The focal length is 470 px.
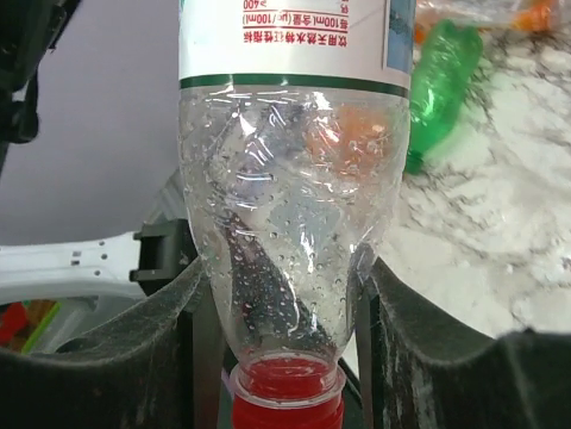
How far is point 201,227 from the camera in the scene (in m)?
0.112

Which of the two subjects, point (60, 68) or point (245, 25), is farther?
point (60, 68)

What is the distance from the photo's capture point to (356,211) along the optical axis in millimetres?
105

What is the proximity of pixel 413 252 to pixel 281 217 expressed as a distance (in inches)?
15.38

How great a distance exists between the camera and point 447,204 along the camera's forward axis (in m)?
0.460

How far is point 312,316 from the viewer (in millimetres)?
110

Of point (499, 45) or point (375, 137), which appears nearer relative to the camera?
point (375, 137)

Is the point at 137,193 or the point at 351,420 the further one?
the point at 137,193

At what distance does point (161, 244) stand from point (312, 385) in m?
0.412

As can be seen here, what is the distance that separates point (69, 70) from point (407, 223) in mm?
495

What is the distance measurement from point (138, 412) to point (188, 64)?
7.3 cm

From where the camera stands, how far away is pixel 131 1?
625 mm

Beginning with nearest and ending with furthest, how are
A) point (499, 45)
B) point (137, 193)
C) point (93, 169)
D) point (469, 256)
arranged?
point (469, 256)
point (499, 45)
point (93, 169)
point (137, 193)

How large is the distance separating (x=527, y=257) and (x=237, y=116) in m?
0.372

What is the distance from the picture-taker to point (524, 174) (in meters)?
0.418

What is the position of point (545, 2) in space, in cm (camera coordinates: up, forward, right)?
(19.8, 41.1, 24.4)

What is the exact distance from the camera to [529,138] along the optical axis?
1.394 feet

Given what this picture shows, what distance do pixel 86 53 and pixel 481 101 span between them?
20.23 inches

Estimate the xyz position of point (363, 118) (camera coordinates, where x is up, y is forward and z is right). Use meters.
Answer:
(0.021, 0.100, 0.017)

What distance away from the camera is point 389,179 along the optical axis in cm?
10.9

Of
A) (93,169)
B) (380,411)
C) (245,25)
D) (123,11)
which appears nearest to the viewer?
(380,411)

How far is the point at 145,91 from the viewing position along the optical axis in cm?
70.7

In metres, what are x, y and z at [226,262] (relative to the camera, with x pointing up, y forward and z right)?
(-0.011, 0.110, -0.014)
